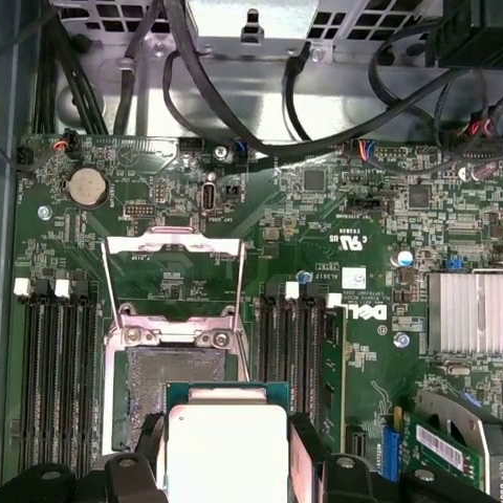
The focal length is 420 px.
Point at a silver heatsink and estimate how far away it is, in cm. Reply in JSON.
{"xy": [474, 308], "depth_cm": 21.5}
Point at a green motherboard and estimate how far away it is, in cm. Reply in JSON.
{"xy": [342, 230], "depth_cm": 22.7}
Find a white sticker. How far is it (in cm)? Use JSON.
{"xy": [353, 275], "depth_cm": 22.5}
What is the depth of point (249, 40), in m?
0.15
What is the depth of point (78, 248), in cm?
22.5
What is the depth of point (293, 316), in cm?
21.9
